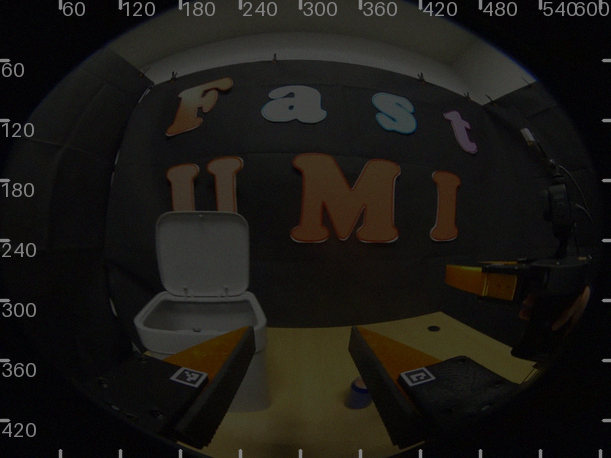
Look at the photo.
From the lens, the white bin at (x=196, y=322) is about 41.9 cm away.
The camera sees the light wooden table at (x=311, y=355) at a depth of 54.4 cm.
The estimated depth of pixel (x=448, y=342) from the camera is 49.2 cm.
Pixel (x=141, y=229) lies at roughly 64.3 cm from the camera.
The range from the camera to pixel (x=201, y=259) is 41.2 cm.
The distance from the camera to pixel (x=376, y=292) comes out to 72.1 cm.
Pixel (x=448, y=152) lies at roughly 68.6 cm from the camera.
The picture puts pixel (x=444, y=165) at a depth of 69.0 cm.
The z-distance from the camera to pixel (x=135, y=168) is 62.6 cm.
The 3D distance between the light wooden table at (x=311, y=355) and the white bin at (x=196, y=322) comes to 38.2 cm.
